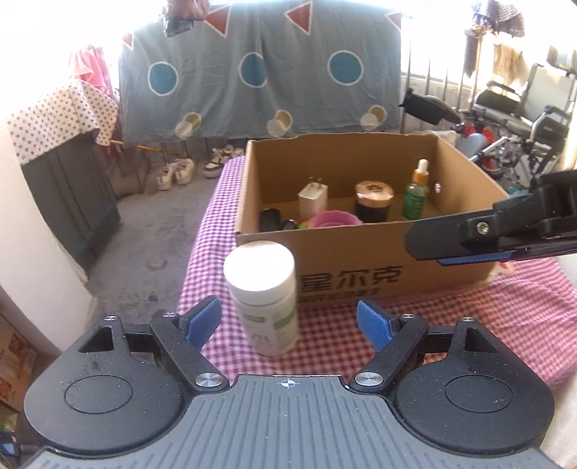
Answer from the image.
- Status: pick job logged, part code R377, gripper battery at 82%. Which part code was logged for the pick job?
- The logged part code is R377.
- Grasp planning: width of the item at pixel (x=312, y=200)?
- ~1.6 inches
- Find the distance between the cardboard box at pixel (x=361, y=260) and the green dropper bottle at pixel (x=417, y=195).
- ~7.3 inches
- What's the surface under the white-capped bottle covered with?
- It's covered with a pink and white checked cloth.
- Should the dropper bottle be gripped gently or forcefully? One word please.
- Gently
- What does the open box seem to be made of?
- It looks like brown cardboard.
